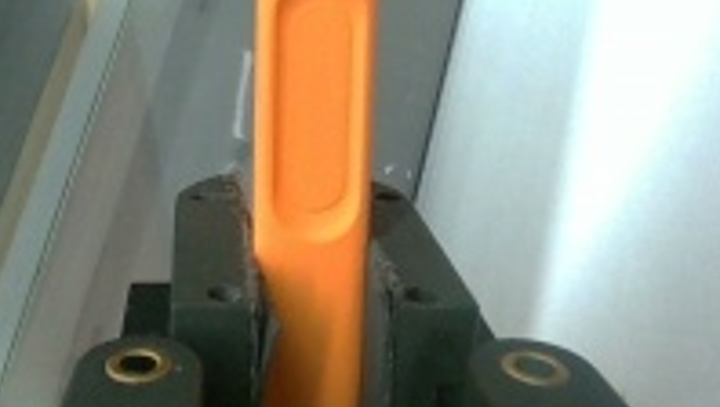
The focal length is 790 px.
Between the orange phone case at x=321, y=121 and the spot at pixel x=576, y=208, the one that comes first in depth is the orange phone case at x=321, y=121.
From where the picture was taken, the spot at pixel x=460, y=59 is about 231 mm away.
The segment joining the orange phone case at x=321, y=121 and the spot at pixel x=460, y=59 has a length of 152 mm.
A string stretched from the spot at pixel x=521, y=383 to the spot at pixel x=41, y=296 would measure 314 mm.
